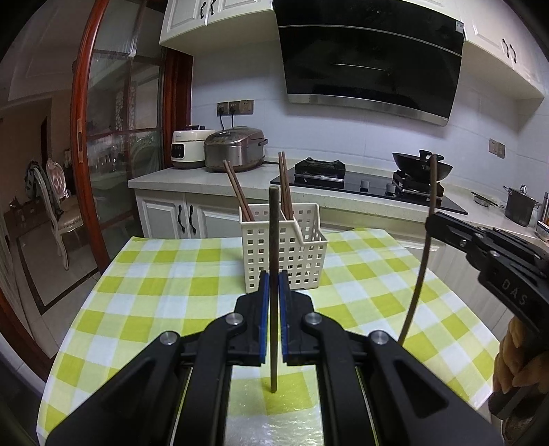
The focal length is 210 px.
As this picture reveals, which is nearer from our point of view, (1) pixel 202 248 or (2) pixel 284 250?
(2) pixel 284 250

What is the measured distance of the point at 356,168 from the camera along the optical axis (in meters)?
1.12

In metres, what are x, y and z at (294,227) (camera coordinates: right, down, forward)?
(0.031, 0.007, 0.333)

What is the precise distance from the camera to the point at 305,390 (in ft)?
0.68

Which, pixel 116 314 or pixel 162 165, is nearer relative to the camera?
pixel 116 314

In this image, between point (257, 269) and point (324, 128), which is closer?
point (257, 269)

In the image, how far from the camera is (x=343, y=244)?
56.8cm

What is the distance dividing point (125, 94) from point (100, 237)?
0.84m

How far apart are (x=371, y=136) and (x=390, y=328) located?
1066mm

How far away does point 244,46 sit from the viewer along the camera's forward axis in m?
1.02

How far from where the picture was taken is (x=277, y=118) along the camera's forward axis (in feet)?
3.85

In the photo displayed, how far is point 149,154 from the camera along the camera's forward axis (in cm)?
122.2

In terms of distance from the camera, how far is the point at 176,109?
126.3 centimetres

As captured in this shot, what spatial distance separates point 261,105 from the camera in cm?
116.3

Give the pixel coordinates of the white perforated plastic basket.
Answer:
(284,252)

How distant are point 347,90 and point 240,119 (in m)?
0.68

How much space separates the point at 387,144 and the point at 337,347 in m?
1.25

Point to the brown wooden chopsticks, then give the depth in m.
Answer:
[238, 195], 0.375 m

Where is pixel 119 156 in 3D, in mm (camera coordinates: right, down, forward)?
(-910, -395, 972)
